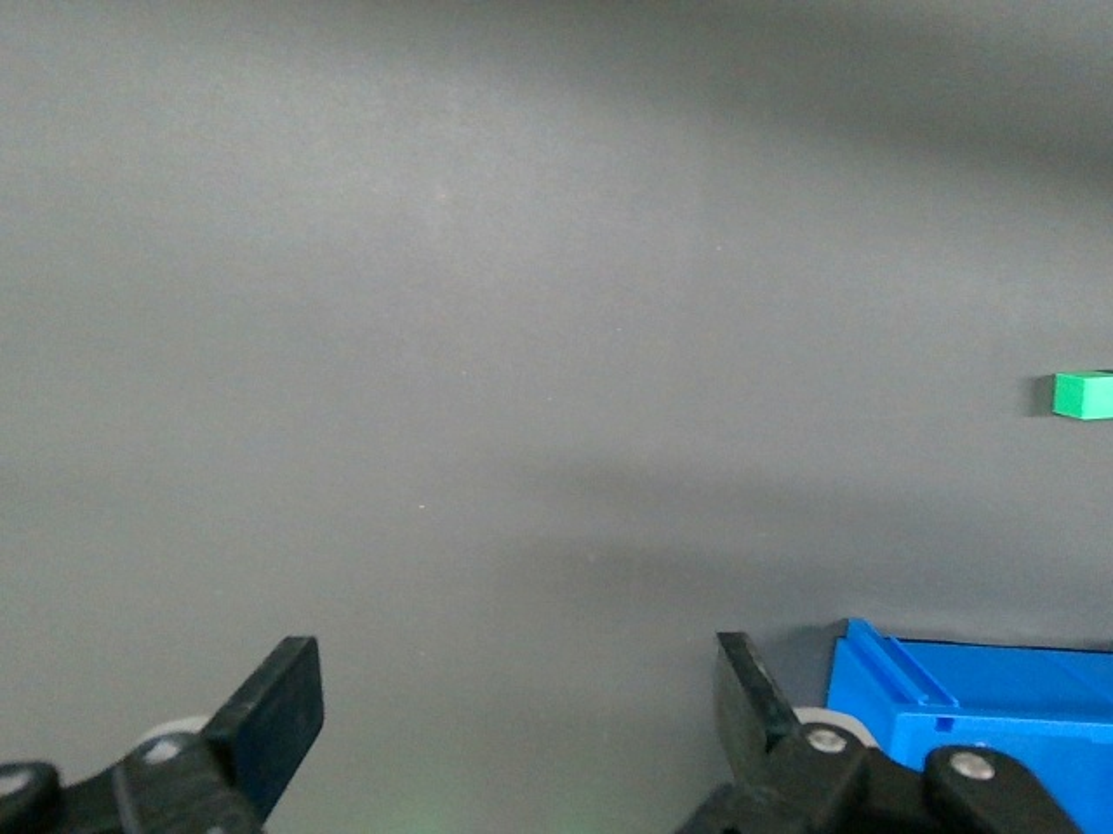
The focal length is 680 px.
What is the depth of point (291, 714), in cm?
13.5
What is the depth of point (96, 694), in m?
0.65
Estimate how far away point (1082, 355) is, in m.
0.58
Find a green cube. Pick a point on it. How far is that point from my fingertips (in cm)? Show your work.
Where the fingertips would meet: pixel (519, 679), depth ≈ 16.4 cm
Green cube: pixel (1084, 391), depth ≈ 55.6 cm
Forward = object depth - fingertip depth = 55.6 - 16.4 = 39.2 cm
Right of the fingertips ≈ 44.5 cm
Down from the fingertips ≈ -8.9 cm
Total distance = √(forward² + right² + down²) = √(39.2² + 44.5² + (-8.9)²) = 60.0 cm
